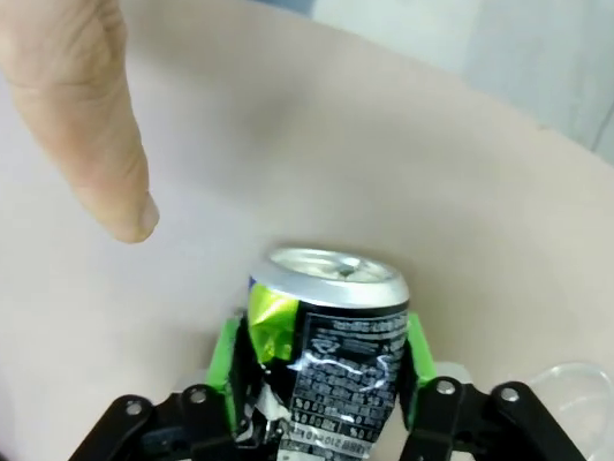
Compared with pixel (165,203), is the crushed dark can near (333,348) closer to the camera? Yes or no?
Yes.
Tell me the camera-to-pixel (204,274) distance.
That's 15.9 cm.
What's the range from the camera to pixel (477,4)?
Roughly 104.6 cm.
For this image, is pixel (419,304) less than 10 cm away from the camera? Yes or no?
No.
